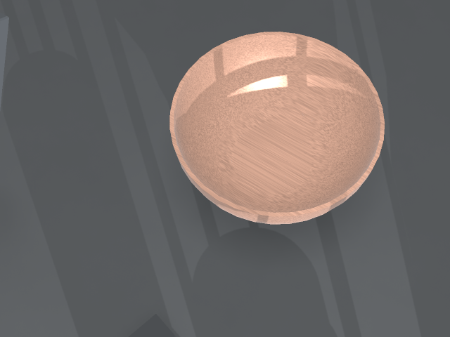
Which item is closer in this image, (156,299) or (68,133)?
(156,299)

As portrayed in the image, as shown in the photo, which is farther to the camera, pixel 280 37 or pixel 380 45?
pixel 380 45

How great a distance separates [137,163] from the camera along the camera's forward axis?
627 millimetres

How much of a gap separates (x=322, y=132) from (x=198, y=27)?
0.15 m

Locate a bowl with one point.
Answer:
[276, 127]

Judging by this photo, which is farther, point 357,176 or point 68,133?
point 68,133

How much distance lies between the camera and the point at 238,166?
2.036 ft

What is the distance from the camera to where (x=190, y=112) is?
23.81 inches

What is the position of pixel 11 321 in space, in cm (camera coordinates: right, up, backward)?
(-15.8, -11.3, -56.8)

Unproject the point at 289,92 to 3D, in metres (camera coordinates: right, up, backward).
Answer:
(0.053, 0.063, -0.637)

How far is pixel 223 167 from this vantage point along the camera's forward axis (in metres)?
0.62

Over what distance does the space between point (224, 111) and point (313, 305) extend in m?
0.17

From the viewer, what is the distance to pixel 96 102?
25.74 inches

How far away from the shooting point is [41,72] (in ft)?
2.19

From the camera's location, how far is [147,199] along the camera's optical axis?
0.61 meters

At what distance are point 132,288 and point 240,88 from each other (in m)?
0.18

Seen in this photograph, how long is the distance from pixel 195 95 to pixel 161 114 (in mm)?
53

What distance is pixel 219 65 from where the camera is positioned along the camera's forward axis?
2.009 feet
